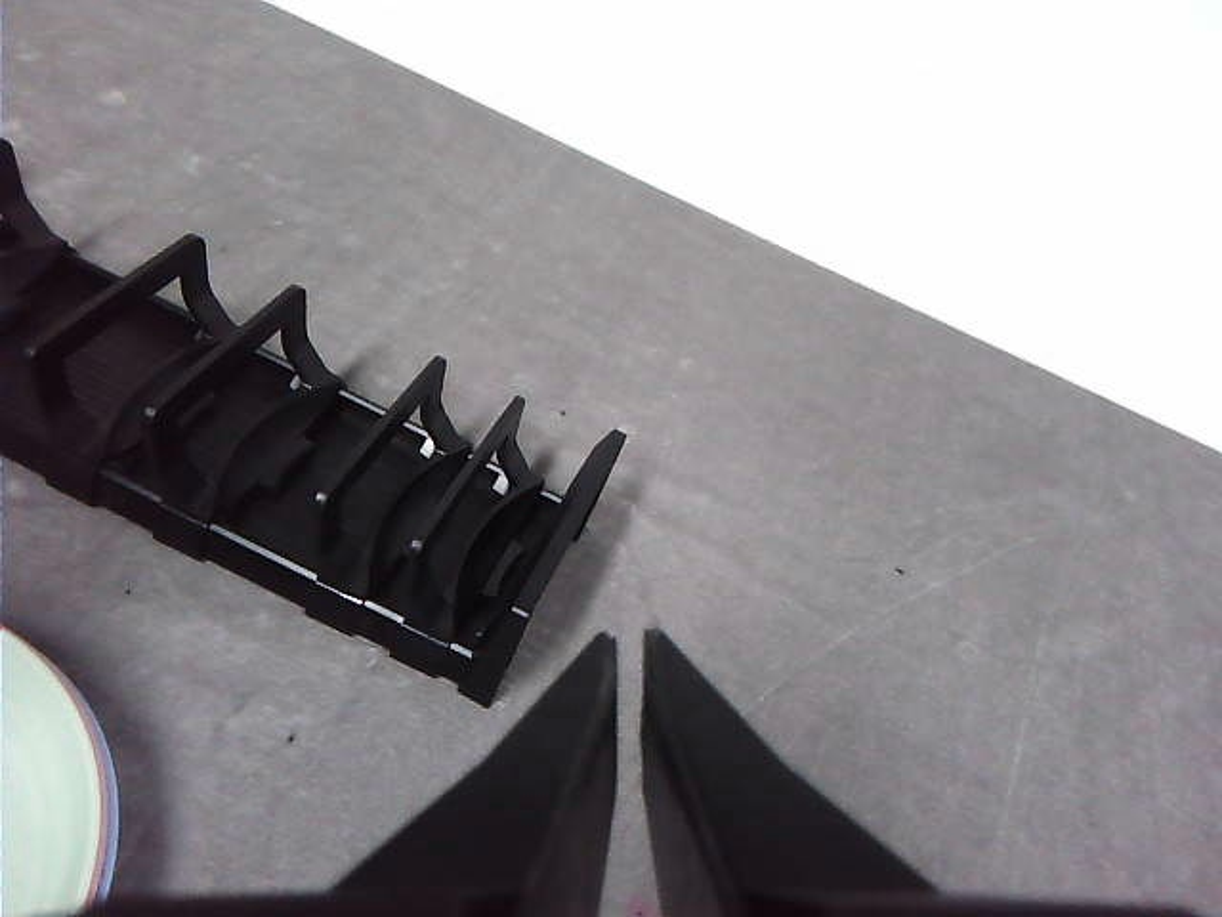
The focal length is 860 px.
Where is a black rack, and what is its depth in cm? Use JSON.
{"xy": [434, 516], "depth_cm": 36.1}
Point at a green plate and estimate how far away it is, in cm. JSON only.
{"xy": [58, 791], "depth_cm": 30.4}
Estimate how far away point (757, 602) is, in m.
0.473
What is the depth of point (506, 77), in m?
0.715
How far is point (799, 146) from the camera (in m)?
0.675
